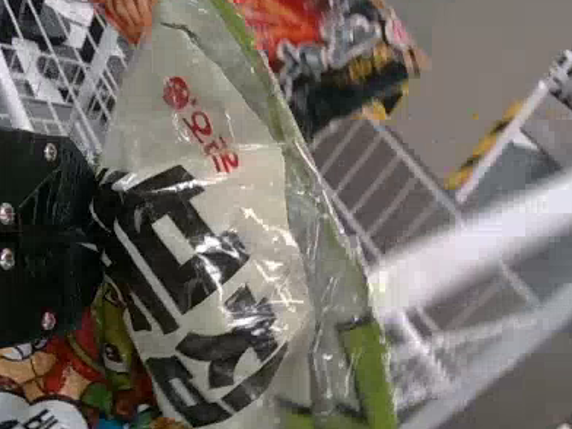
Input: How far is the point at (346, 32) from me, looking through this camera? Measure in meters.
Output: about 0.455 m
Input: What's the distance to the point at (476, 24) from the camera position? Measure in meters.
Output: about 1.711 m
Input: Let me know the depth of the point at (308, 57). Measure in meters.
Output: about 0.455 m
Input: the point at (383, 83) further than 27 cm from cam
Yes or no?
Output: yes
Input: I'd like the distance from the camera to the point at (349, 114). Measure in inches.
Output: about 19.4 in
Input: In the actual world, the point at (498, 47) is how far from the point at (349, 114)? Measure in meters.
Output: about 1.546 m
